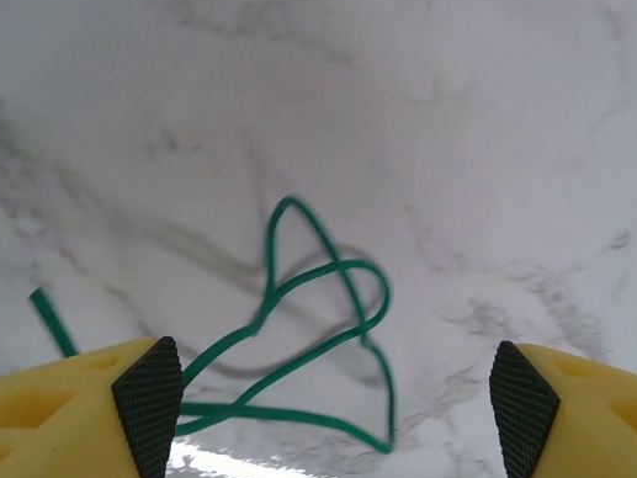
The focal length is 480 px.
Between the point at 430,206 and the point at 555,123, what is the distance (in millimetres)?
69

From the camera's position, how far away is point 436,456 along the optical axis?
18.8 centimetres

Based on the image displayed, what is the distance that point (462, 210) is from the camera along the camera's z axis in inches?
7.07

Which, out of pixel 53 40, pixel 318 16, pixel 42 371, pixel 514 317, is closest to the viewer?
pixel 42 371

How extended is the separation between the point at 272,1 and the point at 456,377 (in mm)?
150

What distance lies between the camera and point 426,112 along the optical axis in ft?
0.555

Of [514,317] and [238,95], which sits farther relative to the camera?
[514,317]

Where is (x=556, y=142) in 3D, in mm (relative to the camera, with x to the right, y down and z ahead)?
(98, -40, 193)

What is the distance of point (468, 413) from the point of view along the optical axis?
0.192m

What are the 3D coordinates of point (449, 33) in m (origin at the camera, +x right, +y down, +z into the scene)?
(0.047, -0.074, 0.169)

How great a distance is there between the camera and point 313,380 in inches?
6.49

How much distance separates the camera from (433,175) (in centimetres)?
17.3

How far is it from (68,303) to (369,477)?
0.392 feet

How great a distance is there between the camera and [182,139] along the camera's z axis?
140 millimetres

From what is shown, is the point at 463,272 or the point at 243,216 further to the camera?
the point at 463,272

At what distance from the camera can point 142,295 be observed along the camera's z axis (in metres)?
0.141

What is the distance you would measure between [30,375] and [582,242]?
0.675 feet

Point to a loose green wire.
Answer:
[271, 255]
